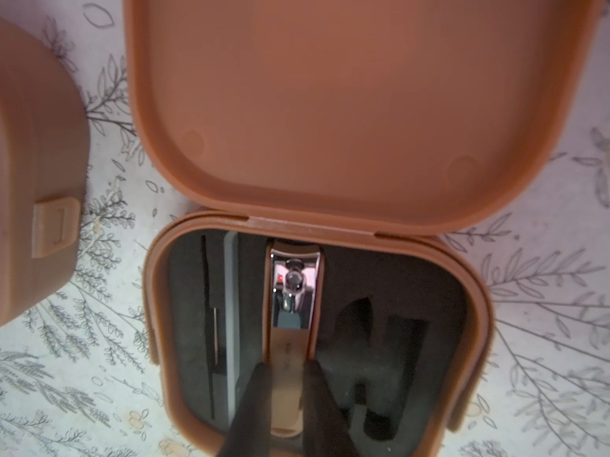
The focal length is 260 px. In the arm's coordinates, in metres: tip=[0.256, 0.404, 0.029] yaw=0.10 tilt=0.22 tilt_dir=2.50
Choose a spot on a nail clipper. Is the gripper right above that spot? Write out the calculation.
Nail clipper: pixel (292, 308)
Spot straight below the gripper: (288, 377)
Error right in the image ≈ 0.001 m
Error up in the image ≈ 0.028 m
Image right, in the arm's axes = (cos(yaw), sin(yaw)) = (cos(0.10), sin(0.10)) = (0.995, 0.100)
Image up, in the arm's axes = (-sin(yaw), cos(yaw)) = (-0.100, 0.995)
Move = error right · image right + error up · image up = 0.001 · (0.995, 0.100) + 0.028 · (-0.100, 0.995) = (-0.002, 0.028) m
New position = tip + move = (0.256, 0.404) + (-0.002, 0.028) = (0.254, 0.432) m
Length of the move = √((-0.002)² + 0.028²) = 0.028 m
Lined up (within 0.02 m)? 0.028 ≥ 0.02, so no
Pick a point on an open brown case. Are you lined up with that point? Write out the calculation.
Open brown case: pixel (479, 308)
Spot straight below the gripper: (288, 377)
Error right in the image ≈ 0.054 m
Error up in the image ≈ 0.037 m
Image right, in the arm's axes = (cos(yaw), sin(yaw)) = (cos(0.10), sin(0.10)) = (0.995, 0.100)
Image up, in the arm's axes = (-sin(yaw), cos(yaw)) = (-0.100, 0.995)
Move = error right · image right + error up · image up = 0.054 · (0.995, 0.100) + 0.037 · (-0.100, 0.995) = (0.050, 0.042) m
New position = tip + move = (0.256, 0.404) + (0.050, 0.042) = (0.306, 0.446) m
Length of the move = √(0.050² + 0.042²) = 0.065 m
Lined up (within 0.02 m)? 0.065 ≥ 0.02, so no
